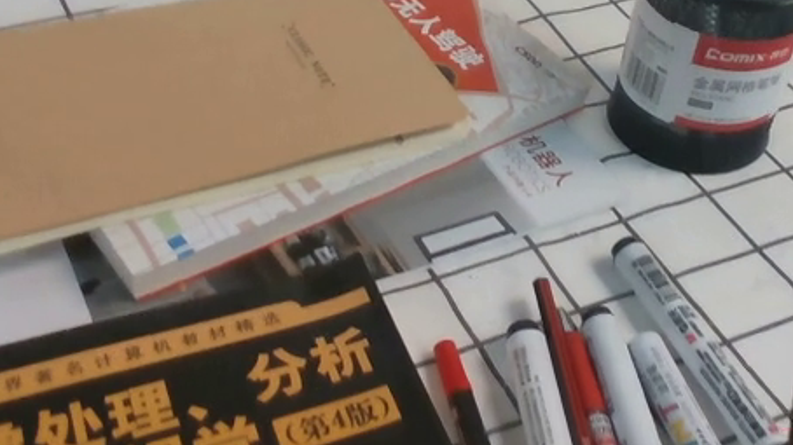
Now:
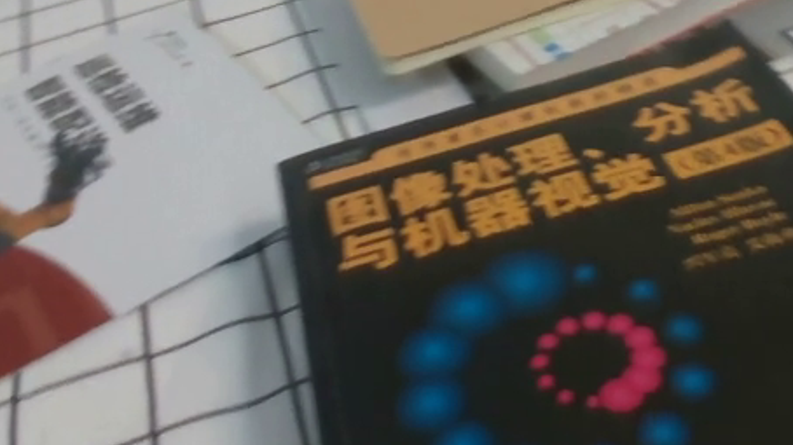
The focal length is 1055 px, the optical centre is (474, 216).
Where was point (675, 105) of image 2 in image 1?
[293, 354]
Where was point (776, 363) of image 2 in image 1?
out of view
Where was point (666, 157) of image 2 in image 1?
[274, 425]
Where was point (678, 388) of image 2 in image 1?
out of view
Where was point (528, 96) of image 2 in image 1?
[138, 324]
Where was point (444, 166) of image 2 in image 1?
[27, 417]
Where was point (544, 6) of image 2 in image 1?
[174, 190]
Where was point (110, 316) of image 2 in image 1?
out of view
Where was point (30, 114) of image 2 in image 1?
out of view
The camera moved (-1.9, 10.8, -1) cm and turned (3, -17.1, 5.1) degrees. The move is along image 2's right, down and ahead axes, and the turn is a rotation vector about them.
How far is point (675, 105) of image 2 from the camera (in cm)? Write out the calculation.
Same point in image 1: (293, 354)
Lens distortion: small
With the camera's turn undone = (293, 354) rotated by (-3, 17.1, -5.1) degrees = (625, 412)
Disparity in y = 412 − 105 = 307 px
Pixels from centre = 412 − 216 = 196 px
Depth = (focal length × move down − pixels from centre × move ahead) ÷ disparity = (1055 × 10.8 − 196 × (-1)) ÷ 307 = (11394 − (-196)) ÷ 307 = 11590 ÷ 307 = 37.8 cm
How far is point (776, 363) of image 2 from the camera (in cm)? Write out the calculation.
Same point in image 1: out of view, so can't triangulate
Depth ≈ 28.6 cm
